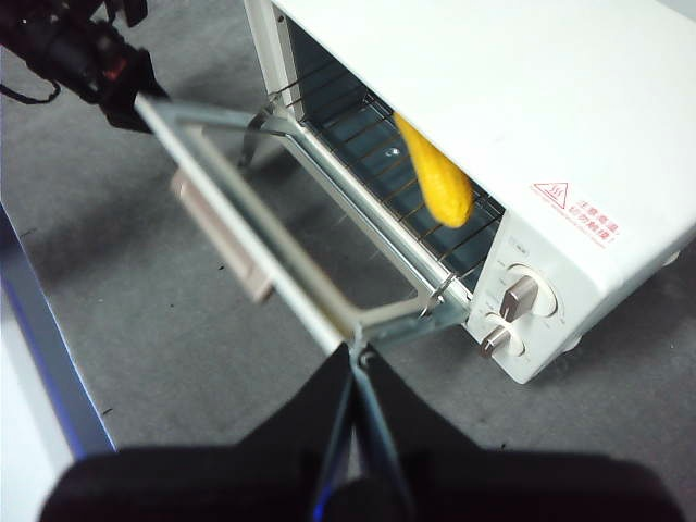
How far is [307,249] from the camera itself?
48.6cm

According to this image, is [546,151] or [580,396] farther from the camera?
[580,396]

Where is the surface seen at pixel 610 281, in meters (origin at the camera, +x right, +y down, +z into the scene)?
(0.123, 0.011, 0.239)

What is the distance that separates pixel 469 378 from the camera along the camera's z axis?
0.420m

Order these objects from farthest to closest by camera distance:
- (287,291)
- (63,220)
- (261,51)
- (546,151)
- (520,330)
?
1. (63,220)
2. (261,51)
3. (520,330)
4. (287,291)
5. (546,151)

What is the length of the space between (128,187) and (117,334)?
6.63 inches

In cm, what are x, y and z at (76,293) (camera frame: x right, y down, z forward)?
(-26.8, 3.2, 47.2)

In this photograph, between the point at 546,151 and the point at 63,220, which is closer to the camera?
the point at 546,151

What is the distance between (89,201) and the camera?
52.3 cm

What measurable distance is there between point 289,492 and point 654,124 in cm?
30.8

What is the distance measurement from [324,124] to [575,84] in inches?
10.93

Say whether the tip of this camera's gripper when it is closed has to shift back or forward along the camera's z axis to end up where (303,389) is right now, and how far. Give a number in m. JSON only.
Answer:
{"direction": "back", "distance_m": 0.035}

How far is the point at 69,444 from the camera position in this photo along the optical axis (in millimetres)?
406

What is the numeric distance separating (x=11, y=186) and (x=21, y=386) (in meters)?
0.234

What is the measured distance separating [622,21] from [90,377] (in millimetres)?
498

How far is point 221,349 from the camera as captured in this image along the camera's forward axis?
1.444ft

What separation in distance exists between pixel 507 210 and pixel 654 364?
0.257 m

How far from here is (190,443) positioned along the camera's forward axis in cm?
40.4

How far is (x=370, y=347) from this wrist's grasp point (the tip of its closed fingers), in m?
0.012

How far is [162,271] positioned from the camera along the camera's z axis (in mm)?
480

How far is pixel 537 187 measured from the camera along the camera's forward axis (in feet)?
0.868

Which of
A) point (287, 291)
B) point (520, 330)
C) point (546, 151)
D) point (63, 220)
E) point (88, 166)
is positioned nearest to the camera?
point (546, 151)

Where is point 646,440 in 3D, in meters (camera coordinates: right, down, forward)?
(0.230, 0.145, 0.391)

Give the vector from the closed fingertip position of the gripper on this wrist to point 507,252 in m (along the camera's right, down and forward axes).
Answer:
(0.089, -0.030, 0.155)

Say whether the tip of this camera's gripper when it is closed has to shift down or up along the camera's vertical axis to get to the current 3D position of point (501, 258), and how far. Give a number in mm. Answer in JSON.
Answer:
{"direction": "up", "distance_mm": 26}

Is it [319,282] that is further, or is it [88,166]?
[88,166]

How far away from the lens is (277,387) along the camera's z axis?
0.423 meters
